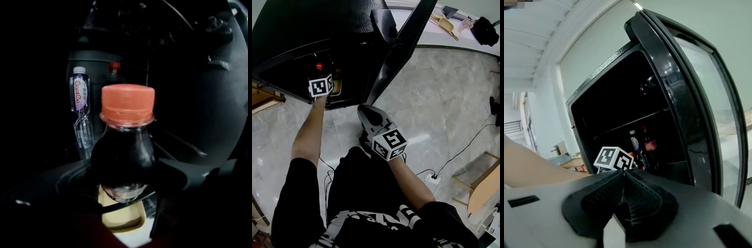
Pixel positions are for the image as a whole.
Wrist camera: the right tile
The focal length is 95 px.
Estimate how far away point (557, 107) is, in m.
1.418
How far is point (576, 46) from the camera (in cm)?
131.9
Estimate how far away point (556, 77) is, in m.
1.539
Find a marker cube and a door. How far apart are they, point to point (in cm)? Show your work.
Marker cube: pixel (613, 160), depth ≈ 23.5 cm
Door: pixel (710, 110), depth ≈ 9.2 cm
Gap across the image ≈ 17.6 cm
Depth gap = 23.5 − 9.2 = 14.3 cm
Total distance = √(gap across the image² + depth gap²) = √(17.6² + 14.3²) = 22.7 cm
